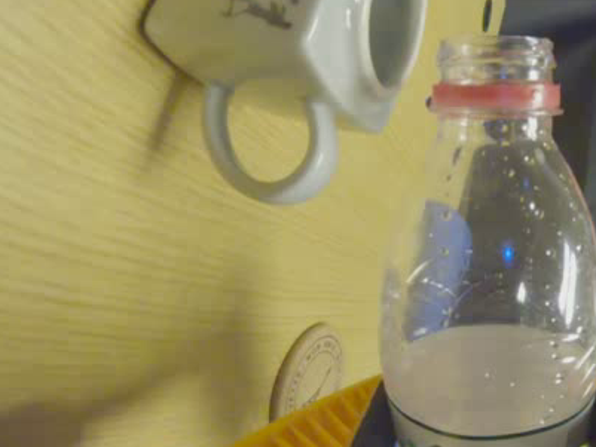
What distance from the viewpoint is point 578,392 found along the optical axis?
0.322 ft

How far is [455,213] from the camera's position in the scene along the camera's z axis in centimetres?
10.3

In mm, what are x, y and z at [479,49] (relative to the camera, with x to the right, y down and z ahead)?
(38, -44, 97)

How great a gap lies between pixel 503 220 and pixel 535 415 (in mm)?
55

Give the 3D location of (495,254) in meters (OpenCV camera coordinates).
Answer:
(0.042, 0.008, 0.098)

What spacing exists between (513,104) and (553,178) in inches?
0.84

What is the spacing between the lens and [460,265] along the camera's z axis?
10.2cm

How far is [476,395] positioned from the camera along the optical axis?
0.102 m

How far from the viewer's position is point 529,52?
93 mm

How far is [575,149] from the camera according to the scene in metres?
0.639

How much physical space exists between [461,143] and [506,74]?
0.067 ft

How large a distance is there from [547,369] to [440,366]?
25 millimetres

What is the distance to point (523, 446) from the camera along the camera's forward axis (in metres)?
0.101

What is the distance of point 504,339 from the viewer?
9.8 cm
